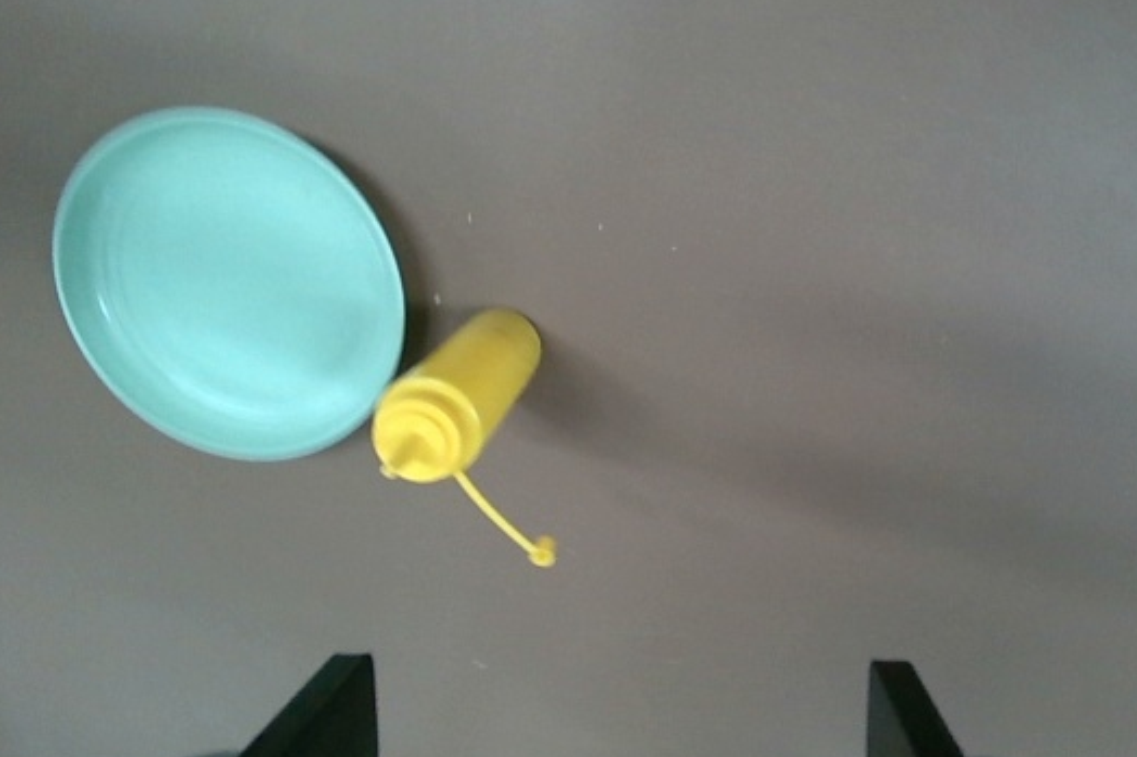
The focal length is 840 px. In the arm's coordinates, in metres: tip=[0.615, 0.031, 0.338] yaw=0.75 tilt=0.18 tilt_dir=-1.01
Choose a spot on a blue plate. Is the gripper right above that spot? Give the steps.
Blue plate: at (233, 291)
Going straight down, the gripper lands at: (680, 307)
Gap right in the picture: about -0.261 m
Gap up in the picture: about 0.011 m
Picture right, in the arm's axes = (cos(yaw), sin(yaw)) = (cos(0.75), sin(0.75)) = (0.732, 0.682)
Picture up, in the arm's axes = (-sin(yaw), cos(yaw)) = (-0.682, 0.732)
Move = gap right * picture right + gap up * picture up = -0.261 * (0.732, 0.682) + 0.011 * (-0.682, 0.732) = (-0.199, -0.170) m
New position = tip + move = (0.615, 0.031) + (-0.199, -0.170) = (0.416, -0.139) m
Length of the move = sqrt((-0.199)^2 + (-0.170)^2) = 0.262 m
Lined up (within 0.02 m)? 0.262 >= 0.02, so no
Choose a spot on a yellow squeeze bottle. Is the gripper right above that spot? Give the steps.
Yellow squeeze bottle: at (441, 413)
Going straight down, the gripper lands at: (680, 307)
Gap right in the picture: about -0.095 m
Gap up in the picture: about -0.013 m
Picture right, in the arm's axes = (cos(yaw), sin(yaw)) = (cos(0.75), sin(0.75)) = (0.732, 0.682)
Picture up, in the arm's axes = (-sin(yaw), cos(yaw)) = (-0.682, 0.732)
Move = gap right * picture right + gap up * picture up = -0.095 * (0.732, 0.682) + (-0.013) * (-0.682, 0.732) = (-0.061, -0.074) m
New position = tip + move = (0.615, 0.031) + (-0.061, -0.074) = (0.554, -0.043) m
Length of the move = sqrt((-0.061)^2 + (-0.074)^2) = 0.096 m
Lined up (within 0.02 m)? 0.096 >= 0.02, so no
